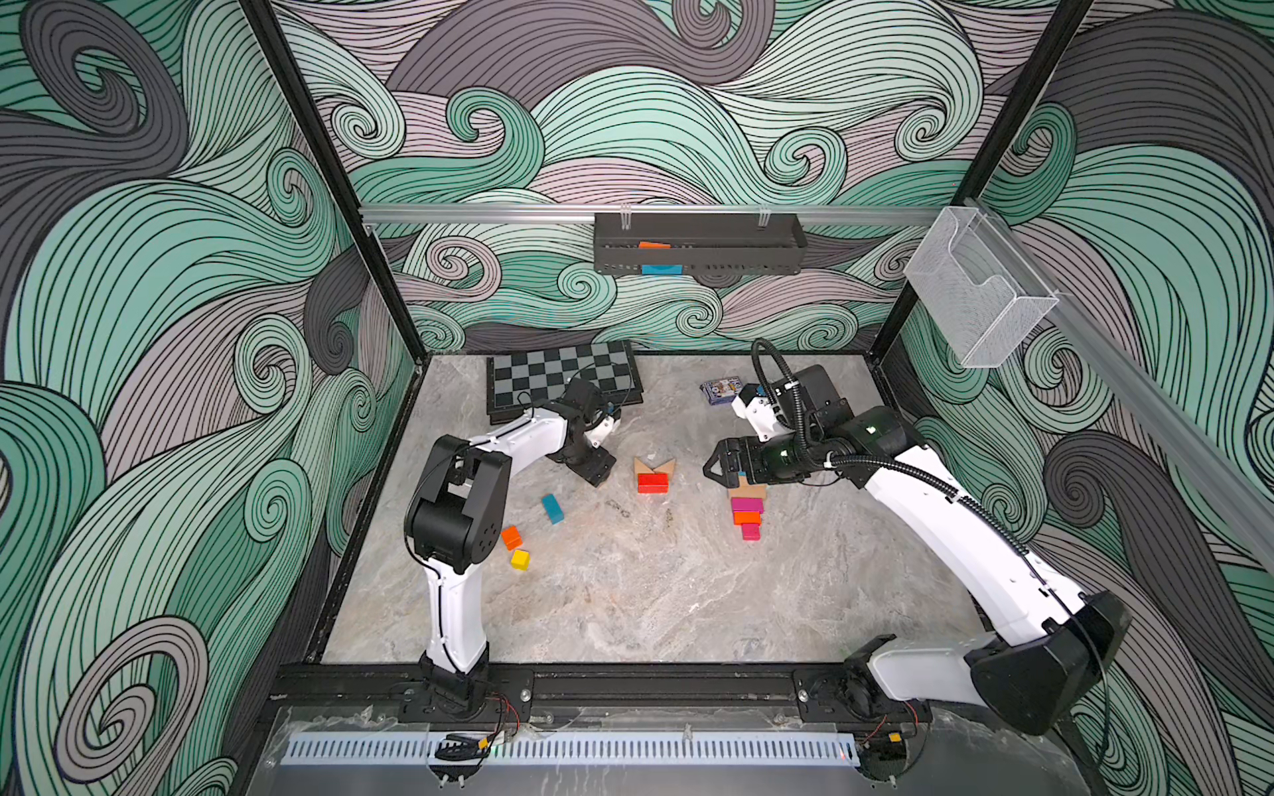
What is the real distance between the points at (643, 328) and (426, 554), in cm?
79.3
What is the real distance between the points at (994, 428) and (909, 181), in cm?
49.7
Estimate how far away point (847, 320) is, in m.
1.21
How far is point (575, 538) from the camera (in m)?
0.92
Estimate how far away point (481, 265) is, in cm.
108.9
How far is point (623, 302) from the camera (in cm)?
116.5
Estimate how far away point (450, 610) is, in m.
0.58
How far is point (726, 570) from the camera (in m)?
0.88
